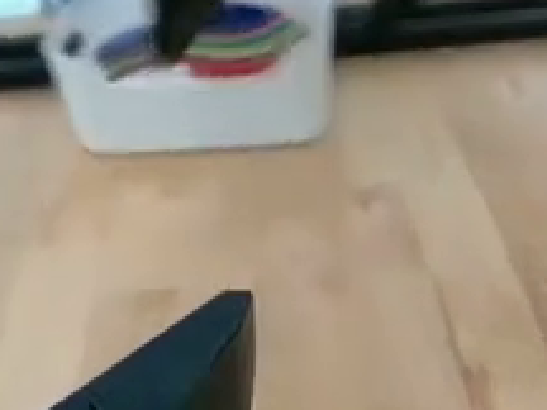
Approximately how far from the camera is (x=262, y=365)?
1.335 feet

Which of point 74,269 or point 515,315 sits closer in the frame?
point 515,315

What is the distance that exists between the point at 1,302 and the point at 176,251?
10.0 cm

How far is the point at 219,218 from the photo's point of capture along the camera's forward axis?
51.8cm

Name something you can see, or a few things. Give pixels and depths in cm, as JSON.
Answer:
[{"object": "basket", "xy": [196, 105], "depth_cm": 56.3}]

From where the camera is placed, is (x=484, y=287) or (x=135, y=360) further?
(x=484, y=287)

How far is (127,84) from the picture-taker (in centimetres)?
56.0

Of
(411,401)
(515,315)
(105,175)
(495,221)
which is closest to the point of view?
(411,401)

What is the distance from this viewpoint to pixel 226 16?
0.586 m

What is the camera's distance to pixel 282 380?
397mm

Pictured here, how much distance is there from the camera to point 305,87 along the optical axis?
0.549 metres

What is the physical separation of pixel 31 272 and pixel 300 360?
180 mm

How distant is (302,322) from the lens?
1.411 feet

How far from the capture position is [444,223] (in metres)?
0.487

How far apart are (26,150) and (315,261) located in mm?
261

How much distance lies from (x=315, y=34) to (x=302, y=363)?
0.242m

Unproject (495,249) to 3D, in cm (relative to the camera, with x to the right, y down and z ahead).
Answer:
(12.7, 2.5, 46.1)

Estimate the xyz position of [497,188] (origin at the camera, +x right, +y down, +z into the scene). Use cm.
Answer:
(14.3, -1.0, 51.2)
